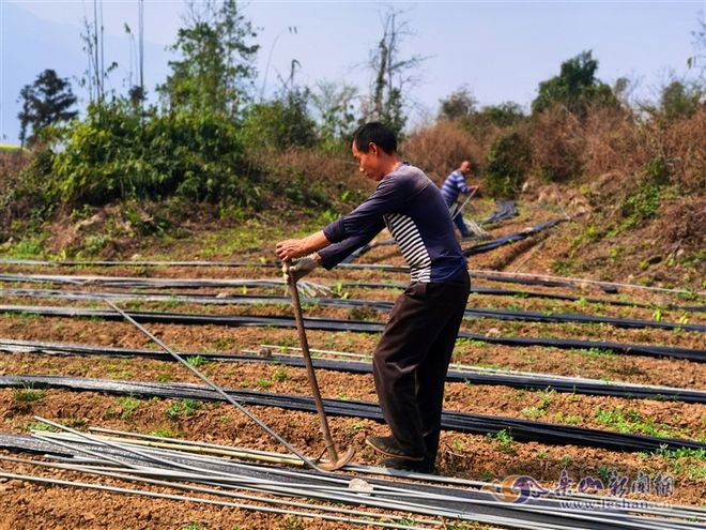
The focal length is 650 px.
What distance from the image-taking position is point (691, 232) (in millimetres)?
9836

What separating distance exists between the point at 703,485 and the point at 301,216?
37.6 ft

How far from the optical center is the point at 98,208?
1298cm

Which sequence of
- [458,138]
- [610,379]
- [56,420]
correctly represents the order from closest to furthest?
[56,420] < [610,379] < [458,138]

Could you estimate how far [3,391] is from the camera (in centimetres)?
456

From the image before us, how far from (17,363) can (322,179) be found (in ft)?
38.7

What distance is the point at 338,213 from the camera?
15148 mm

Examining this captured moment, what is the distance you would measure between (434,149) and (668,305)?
14681 mm

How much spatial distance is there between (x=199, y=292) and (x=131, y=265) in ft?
8.19

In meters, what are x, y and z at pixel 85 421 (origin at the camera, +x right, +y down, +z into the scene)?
(-1.72, 1.00, 4.16)

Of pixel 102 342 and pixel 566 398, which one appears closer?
pixel 566 398

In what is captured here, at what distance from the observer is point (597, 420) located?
4375 millimetres

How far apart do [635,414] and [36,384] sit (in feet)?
13.9

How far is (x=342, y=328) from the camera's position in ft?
21.9

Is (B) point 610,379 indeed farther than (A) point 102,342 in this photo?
No

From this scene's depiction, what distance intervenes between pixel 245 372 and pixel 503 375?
2.04m

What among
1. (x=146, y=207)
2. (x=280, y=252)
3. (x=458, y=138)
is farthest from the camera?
(x=458, y=138)

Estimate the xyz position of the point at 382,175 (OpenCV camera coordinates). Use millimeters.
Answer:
(152, -464, 3348)

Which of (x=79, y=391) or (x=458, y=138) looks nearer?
(x=79, y=391)

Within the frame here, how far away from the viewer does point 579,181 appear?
1825cm

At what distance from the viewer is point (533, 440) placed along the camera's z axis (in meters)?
3.99

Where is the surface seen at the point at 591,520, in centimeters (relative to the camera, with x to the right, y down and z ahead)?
(108, 116, 293)

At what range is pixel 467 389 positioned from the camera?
16.1 feet
